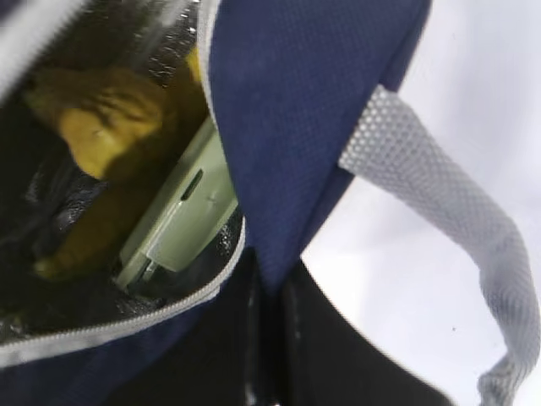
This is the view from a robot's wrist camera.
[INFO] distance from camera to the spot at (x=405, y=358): 31.3 cm.
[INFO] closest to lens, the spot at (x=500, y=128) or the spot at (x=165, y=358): The spot at (x=165, y=358).
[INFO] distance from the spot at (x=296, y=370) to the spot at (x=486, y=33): 31.4 cm.
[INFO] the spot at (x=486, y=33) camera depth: 30.2 cm.
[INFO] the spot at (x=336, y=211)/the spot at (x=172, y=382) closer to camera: The spot at (x=172, y=382).
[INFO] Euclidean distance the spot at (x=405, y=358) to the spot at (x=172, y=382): 29.4 cm.
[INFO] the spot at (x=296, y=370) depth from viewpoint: 6.5 cm.
